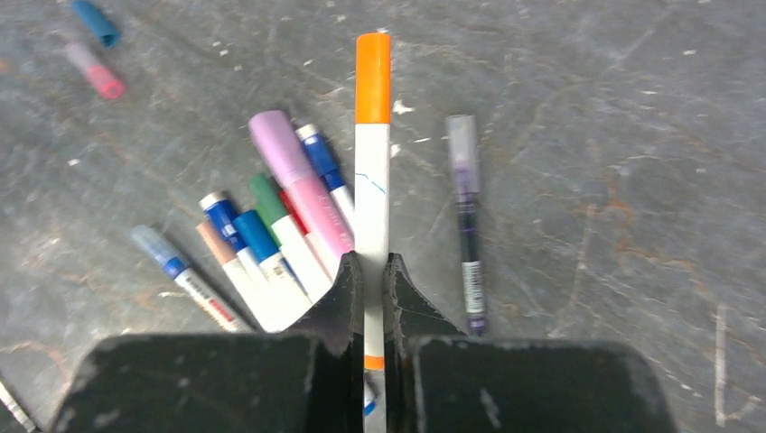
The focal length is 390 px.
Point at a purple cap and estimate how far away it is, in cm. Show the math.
Location: (272, 133)
Endpoints: (262, 112), (295, 180)
Size in pixels = √((295 - 262)² + (180 - 112)²) = 76 px
Real size ≈ 4.4 cm
Distance = focal length · real size / size in pixels = 390 · 4.4 / 76 = 22.6 cm
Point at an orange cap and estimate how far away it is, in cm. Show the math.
Location: (373, 42)
Endpoints: (372, 33), (372, 123)
Size in pixels = 123 - 33 = 90 px
Real size ≈ 2.9 cm
Distance = focal length · real size / size in pixels = 390 · 2.9 / 90 = 12.6 cm
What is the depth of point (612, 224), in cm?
21.8
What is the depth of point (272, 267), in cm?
23.4
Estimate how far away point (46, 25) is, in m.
0.260
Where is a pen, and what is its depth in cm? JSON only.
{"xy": [461, 126], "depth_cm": 22.3}
